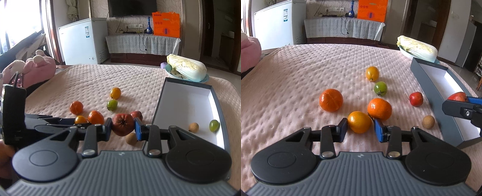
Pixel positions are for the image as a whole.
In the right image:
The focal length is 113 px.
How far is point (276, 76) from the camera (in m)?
0.238
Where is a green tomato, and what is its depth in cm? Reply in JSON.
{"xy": [380, 90], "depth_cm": 21.9}
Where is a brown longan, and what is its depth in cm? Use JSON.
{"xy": [428, 122], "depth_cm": 16.9}
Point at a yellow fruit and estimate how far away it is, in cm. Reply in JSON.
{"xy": [372, 73], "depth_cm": 25.3}
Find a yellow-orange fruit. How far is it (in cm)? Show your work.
Position in the image: (359, 122)
Edge pixels: (350, 113), (368, 130)
Size in the image = √((368 - 350)² + (130 - 113)²) = 25 px
Physical size ≈ 3.5 cm
Depth = focal length × physical size / size in the image = 113 × 3.5 / 25 = 15.8 cm
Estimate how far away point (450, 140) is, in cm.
13.6
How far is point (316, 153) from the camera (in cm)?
12.6
